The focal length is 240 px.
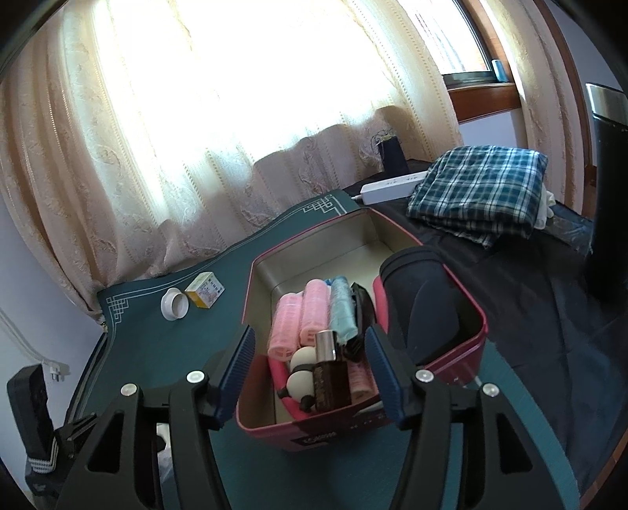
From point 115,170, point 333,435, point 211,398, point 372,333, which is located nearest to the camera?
point 211,398

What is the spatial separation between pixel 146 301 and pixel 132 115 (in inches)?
19.90

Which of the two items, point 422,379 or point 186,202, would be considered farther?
point 186,202

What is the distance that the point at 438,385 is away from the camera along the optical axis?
0.067 meters

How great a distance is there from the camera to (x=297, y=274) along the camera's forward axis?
357 millimetres

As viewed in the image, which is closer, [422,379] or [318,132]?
[422,379]

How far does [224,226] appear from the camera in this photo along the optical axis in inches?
22.47

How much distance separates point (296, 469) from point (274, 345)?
111 mm

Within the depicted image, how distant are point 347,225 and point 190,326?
319 millimetres

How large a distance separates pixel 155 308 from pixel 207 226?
26.0cm

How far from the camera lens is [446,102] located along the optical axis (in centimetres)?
37.8

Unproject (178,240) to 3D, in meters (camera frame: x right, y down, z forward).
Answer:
(-0.327, -0.068, 0.539)

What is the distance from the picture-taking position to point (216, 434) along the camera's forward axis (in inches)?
7.58

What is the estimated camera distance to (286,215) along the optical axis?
22.49 inches

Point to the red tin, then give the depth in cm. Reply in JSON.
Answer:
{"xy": [463, 349], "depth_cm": 11.1}

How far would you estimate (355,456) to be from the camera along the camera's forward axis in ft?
0.439

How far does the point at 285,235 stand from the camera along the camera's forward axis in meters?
0.496

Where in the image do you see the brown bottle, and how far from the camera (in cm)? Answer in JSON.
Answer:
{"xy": [332, 377], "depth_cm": 15.0}

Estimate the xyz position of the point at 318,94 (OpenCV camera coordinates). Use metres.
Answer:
(0.023, -0.410, 0.463)
